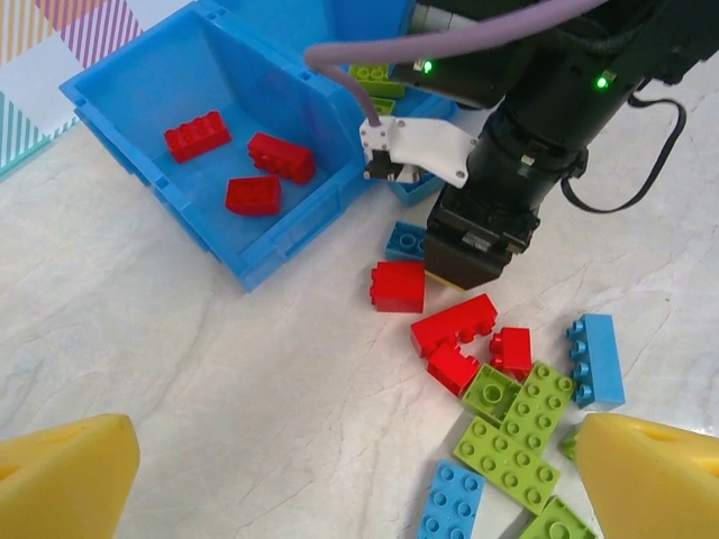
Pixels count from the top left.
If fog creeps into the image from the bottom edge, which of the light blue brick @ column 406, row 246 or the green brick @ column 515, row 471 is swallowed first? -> the green brick
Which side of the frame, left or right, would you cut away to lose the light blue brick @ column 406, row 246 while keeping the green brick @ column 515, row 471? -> left
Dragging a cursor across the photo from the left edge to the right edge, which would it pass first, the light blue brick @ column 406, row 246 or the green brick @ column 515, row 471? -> the light blue brick
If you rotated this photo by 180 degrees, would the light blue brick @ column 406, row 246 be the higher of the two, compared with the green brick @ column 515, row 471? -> no
